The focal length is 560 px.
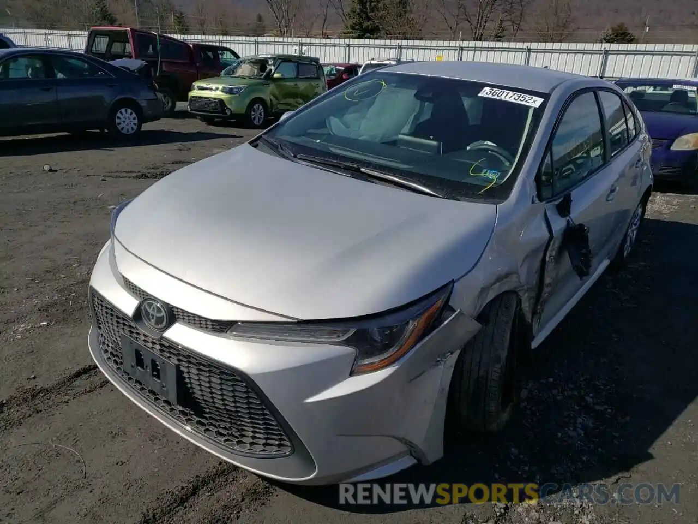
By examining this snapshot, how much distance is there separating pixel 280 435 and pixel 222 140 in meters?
9.49

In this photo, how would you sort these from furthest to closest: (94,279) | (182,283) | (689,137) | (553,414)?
(689,137)
(553,414)
(94,279)
(182,283)

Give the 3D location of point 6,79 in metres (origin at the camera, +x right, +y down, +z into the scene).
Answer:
(-5.03, -2.68, 8.26)

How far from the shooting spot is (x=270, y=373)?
1.86 meters

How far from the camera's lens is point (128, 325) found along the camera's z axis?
7.28ft

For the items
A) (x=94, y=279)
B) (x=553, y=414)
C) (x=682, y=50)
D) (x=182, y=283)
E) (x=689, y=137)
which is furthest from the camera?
(x=682, y=50)

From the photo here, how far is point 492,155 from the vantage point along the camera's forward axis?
2844mm

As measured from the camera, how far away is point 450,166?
2848mm

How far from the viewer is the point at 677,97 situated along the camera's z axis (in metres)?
8.74

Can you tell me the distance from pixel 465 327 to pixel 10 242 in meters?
4.24

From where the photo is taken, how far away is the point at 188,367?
2.02 meters

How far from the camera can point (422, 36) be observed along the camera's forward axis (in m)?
44.9

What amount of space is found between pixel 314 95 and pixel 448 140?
11585 millimetres

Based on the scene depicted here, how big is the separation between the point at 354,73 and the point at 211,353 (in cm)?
1850

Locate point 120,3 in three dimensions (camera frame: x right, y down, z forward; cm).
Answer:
(-2592, -2932, 6375)

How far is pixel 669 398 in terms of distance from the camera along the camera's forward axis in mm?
3146

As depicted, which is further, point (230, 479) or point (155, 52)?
point (155, 52)

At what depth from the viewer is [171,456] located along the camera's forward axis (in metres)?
2.46

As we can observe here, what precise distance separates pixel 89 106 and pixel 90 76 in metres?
0.51

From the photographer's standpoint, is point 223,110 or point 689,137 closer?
point 689,137

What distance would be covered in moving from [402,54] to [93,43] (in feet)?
58.8

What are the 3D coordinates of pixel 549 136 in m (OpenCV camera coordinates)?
(1.03, -0.64, 2.88)

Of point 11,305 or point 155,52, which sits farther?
point 155,52
